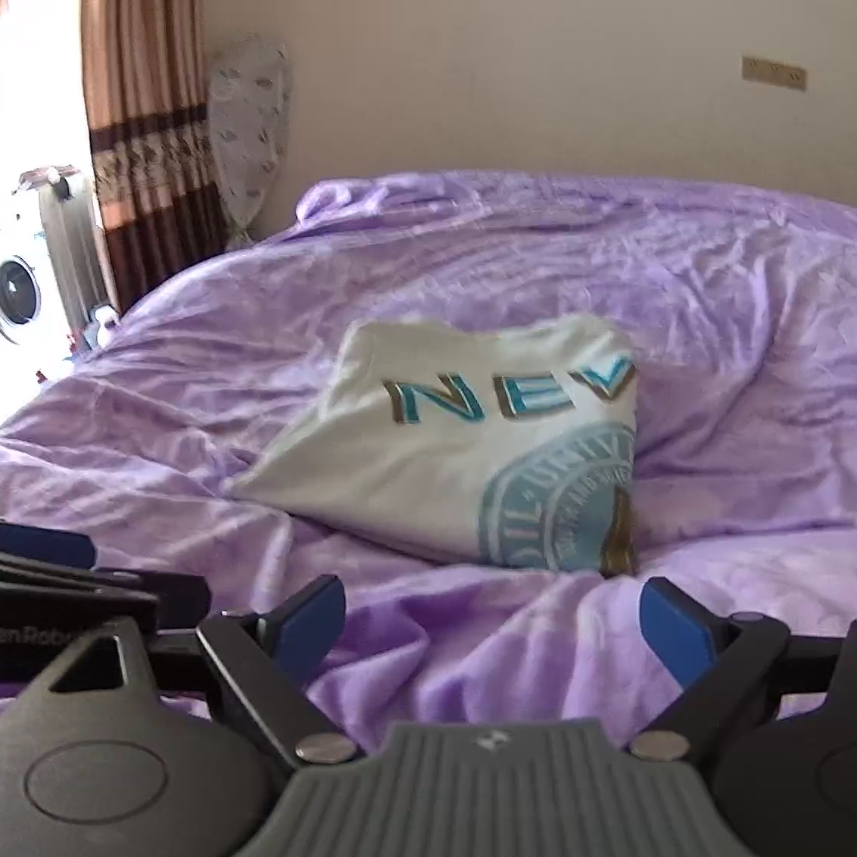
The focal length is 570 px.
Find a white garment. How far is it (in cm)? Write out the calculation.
Location: (445, 444)
Edge pixels: (274, 440), (633, 445)
Size in pixels = sqrt((633 - 274)^2 + (445 - 440)^2) = 359 px
Real size ≈ 24.4 cm
Depth = focal length * real size / size in pixels = 570 * 24.4 / 359 = 38.7 cm
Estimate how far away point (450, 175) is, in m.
1.191
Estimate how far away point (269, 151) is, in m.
1.825
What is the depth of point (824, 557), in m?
0.199
